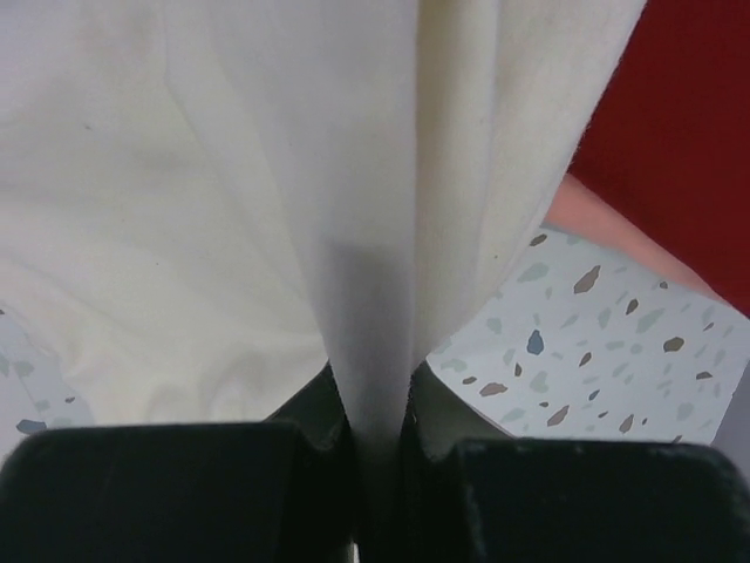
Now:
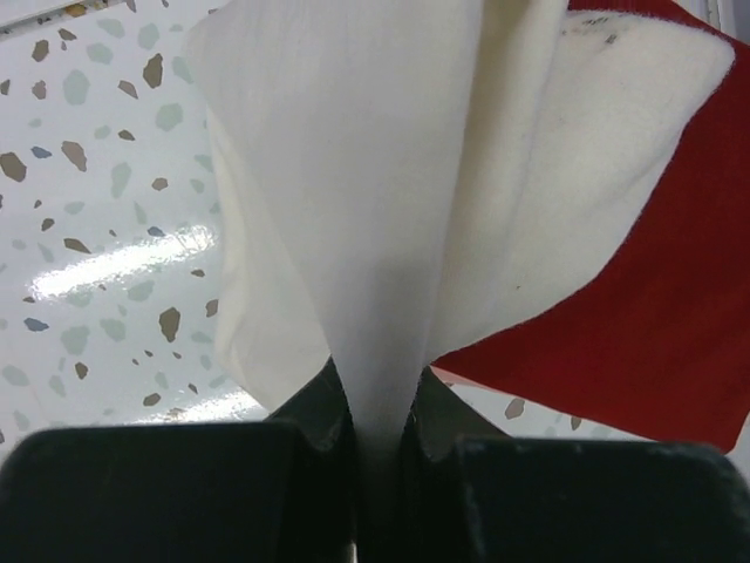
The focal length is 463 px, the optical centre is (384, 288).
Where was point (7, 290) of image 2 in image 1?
out of view
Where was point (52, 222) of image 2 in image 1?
out of view
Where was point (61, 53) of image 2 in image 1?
out of view
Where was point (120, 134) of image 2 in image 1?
out of view
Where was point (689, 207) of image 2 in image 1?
out of view
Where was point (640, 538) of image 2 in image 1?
on the gripper
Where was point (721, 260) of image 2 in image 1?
out of view
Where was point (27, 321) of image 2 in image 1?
out of view
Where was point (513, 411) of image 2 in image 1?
[583, 286]
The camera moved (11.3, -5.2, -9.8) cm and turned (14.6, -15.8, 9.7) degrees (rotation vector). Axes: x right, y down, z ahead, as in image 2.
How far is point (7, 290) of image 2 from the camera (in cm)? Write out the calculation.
Match in image 1: out of view, so can't triangulate
Estimated depth ≈ 30.9 cm
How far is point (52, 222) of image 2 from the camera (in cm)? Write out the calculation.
Match in image 1: out of view, so can't triangulate
Estimated depth ≈ 30.1 cm
